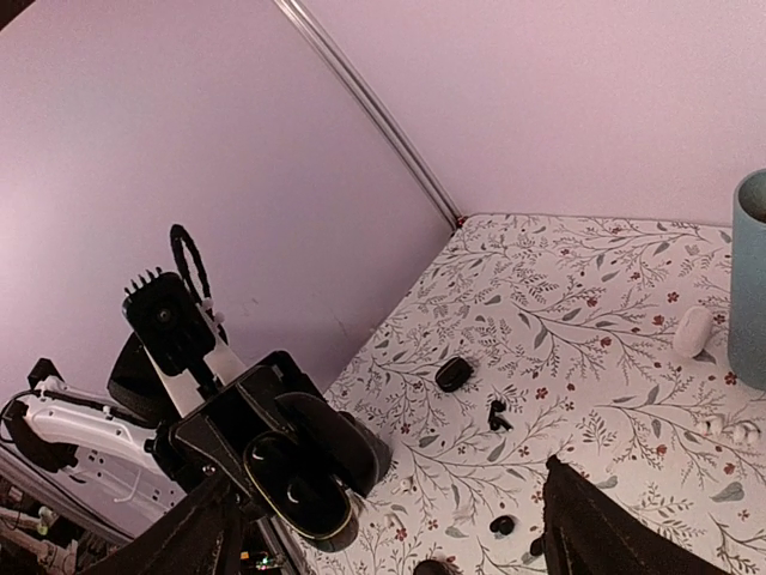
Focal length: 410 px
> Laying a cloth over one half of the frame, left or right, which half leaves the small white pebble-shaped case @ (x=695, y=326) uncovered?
Left
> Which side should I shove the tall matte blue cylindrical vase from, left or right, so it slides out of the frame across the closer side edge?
Left
